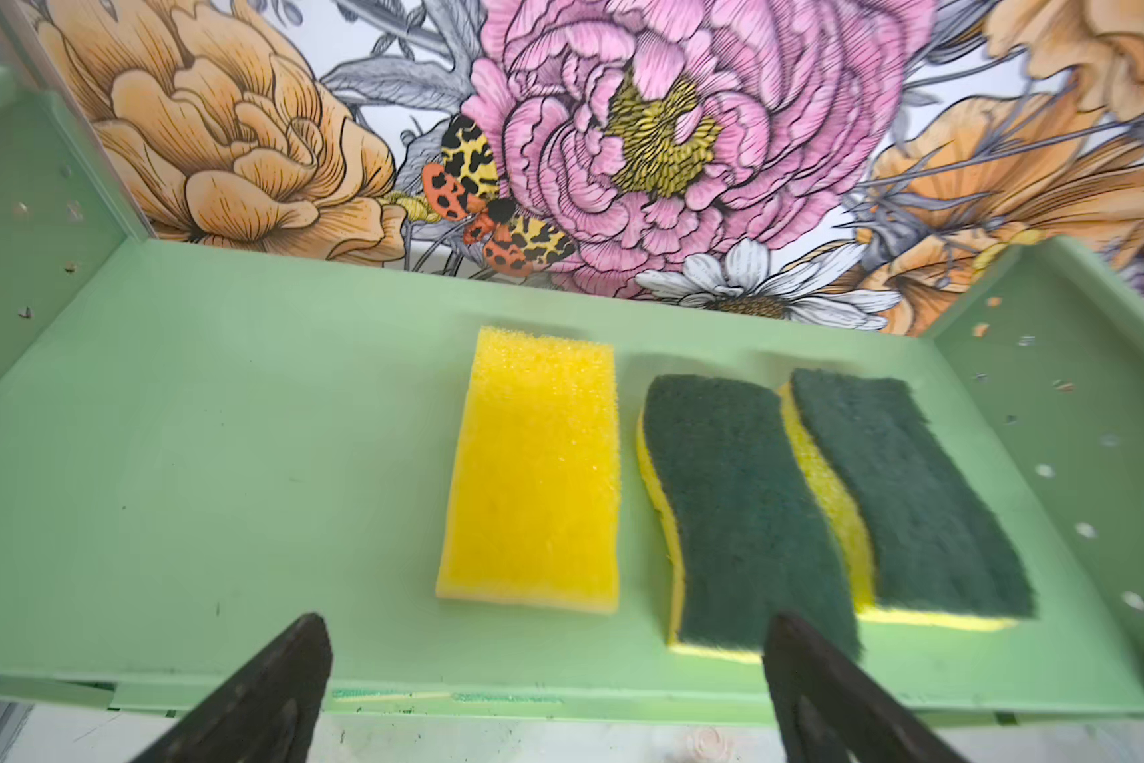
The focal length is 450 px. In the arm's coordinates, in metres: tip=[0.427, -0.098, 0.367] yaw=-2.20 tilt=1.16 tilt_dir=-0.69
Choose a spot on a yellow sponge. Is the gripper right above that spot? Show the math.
Yellow sponge: at (536, 477)
Where the gripper would land: (514, 700)
Gap right in the image: about 0.003 m
Gap up in the image: about 0.067 m
Image right, in the arm's axes = (cos(yaw), sin(yaw)) = (cos(-2.20), sin(-2.20)) = (-0.589, -0.808)
Image up, in the arm's axes = (-sin(yaw), cos(yaw)) = (0.808, -0.589)
Move = gap right * image right + gap up * image up = 0.003 * (-0.589, -0.808) + 0.067 * (0.808, -0.589) = (0.052, -0.042) m
Goal = tip + move = (0.427, -0.098) + (0.052, -0.042) = (0.479, -0.140) m
Length of the move = sqrt(0.052^2 + (-0.042)^2) = 0.067 m
Lined up (within 0.02 m)? 0.067 >= 0.02, so no
